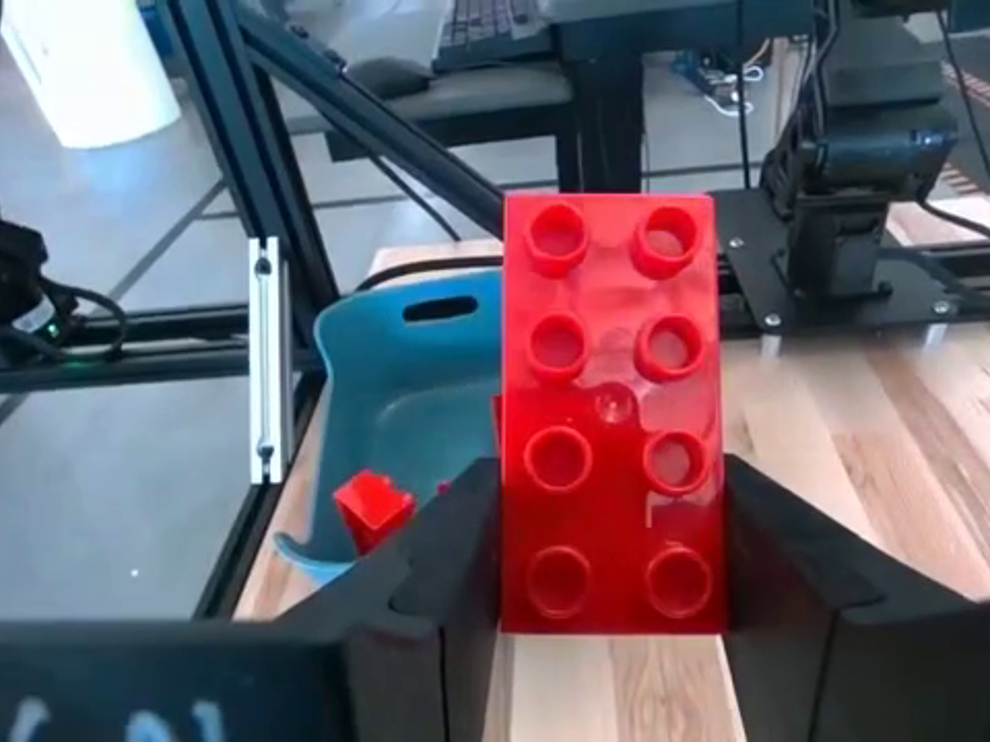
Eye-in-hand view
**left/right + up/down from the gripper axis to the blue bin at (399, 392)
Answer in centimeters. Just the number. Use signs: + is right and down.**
-9.5, 10.7

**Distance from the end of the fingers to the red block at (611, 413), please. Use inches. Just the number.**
0.7

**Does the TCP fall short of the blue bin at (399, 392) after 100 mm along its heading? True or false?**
True

